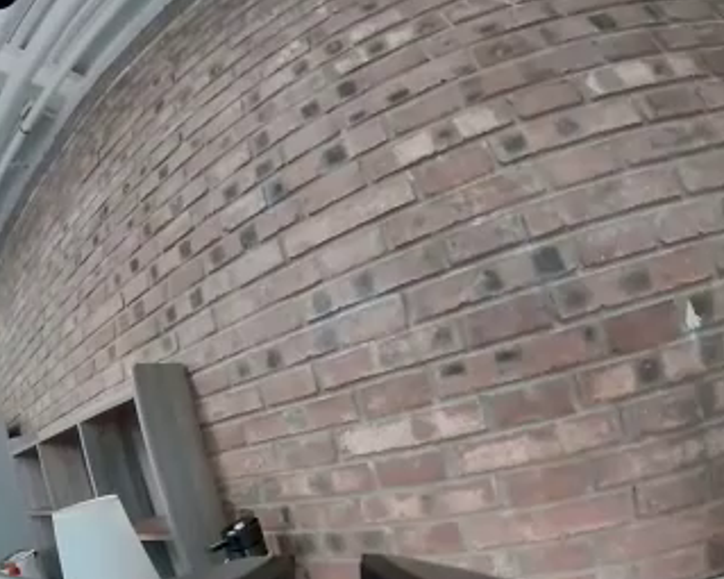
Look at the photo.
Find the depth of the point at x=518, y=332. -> 45.7 centimeters
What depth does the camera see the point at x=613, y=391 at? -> 39.8 centimeters
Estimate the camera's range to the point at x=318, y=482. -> 51.2 centimeters
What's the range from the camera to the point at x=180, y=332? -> 68.2 centimeters
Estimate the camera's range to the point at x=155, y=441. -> 50.3 centimeters
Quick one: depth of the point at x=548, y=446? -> 41.1 centimeters
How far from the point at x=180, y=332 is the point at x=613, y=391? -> 78.5 centimeters
